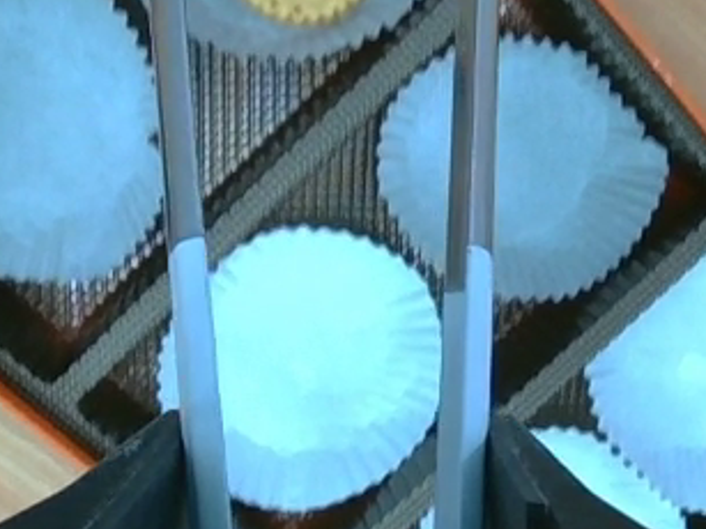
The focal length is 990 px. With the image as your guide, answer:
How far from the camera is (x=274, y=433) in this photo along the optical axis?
0.34 m

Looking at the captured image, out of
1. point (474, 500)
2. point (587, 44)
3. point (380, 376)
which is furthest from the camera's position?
point (380, 376)

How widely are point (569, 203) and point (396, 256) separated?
6.0cm

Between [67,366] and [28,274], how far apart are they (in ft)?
0.11

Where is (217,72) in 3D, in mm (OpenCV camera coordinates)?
(-41, -58, 304)

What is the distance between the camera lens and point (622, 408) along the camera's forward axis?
0.35 metres

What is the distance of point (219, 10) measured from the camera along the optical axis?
0.30 m

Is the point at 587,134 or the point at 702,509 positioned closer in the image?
the point at 587,134

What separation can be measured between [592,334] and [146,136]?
0.496 ft

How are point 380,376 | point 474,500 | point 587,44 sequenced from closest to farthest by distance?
point 474,500 → point 587,44 → point 380,376

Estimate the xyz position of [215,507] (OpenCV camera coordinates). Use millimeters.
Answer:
(-18, 32, 132)

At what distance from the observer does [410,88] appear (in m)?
0.31

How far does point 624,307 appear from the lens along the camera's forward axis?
306 mm

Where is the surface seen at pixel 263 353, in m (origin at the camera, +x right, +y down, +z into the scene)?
(-0.030, 0.030, 0.330)

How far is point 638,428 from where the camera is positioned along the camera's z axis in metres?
0.35

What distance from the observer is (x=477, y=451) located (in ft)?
0.43

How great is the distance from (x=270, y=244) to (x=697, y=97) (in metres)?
0.15

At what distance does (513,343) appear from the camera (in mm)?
326

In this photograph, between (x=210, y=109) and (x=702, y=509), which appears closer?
(x=210, y=109)

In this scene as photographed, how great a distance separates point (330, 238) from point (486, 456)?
0.19 meters

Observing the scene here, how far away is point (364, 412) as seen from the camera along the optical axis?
0.34 metres

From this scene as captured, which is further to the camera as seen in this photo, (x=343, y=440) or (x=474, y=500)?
(x=343, y=440)
